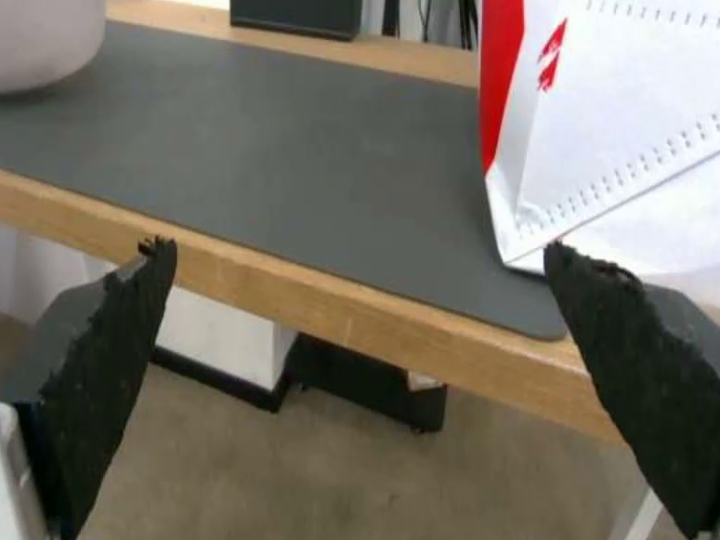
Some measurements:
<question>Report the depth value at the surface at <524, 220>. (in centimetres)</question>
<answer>23.6 centimetres</answer>
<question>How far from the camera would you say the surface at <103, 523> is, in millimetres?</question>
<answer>1024 millimetres</answer>
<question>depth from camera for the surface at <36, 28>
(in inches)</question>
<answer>14.7 inches</answer>
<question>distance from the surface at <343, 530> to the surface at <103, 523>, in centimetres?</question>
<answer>56.7 centimetres</answer>
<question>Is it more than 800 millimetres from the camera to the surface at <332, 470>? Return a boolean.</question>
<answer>true</answer>
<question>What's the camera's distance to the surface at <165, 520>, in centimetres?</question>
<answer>105.6 centimetres</answer>
